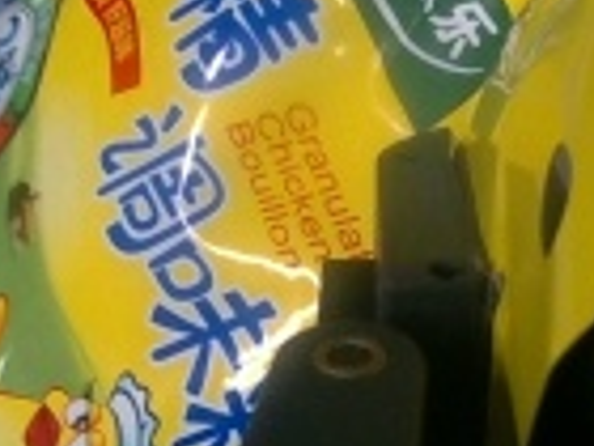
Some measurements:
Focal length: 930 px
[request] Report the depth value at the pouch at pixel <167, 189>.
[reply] 14.4 cm
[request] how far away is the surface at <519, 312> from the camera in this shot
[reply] 8.0 cm
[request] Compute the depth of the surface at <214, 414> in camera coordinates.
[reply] 12.5 cm
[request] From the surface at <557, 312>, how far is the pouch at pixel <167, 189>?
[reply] 8.0 cm
